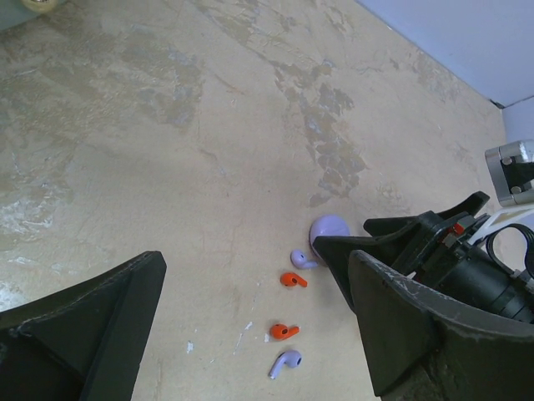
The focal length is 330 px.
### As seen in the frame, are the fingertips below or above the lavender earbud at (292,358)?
The fingertips appear above the lavender earbud at (292,358) in the frame.

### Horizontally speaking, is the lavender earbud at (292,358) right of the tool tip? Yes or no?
yes

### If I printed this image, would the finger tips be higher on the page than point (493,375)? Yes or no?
Yes.

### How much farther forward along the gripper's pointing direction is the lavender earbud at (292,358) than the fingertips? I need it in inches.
0.4 in ahead.

